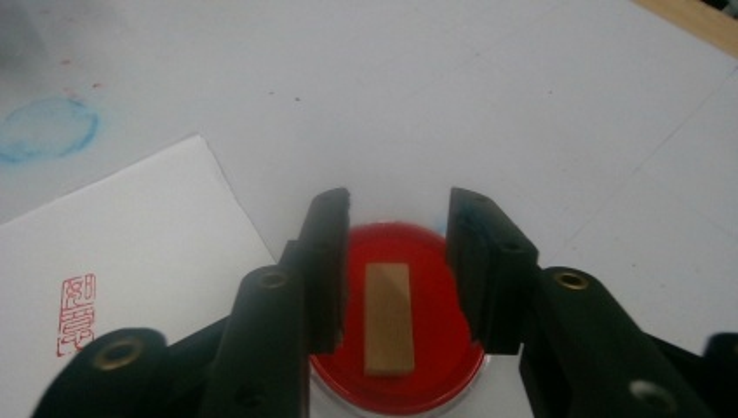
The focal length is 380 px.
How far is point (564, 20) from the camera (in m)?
0.279
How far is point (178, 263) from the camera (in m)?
0.166
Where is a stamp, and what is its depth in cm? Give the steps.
Pixel: (389, 317)
Opposite edges: (389, 263), (389, 375)
Size in the image = 375 - 263 = 112 px
True size ~ 3.6 cm
Depth = focal length * true size / size in the image = 380 * 3.6 / 112 = 12.2 cm
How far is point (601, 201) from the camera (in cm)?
19.9
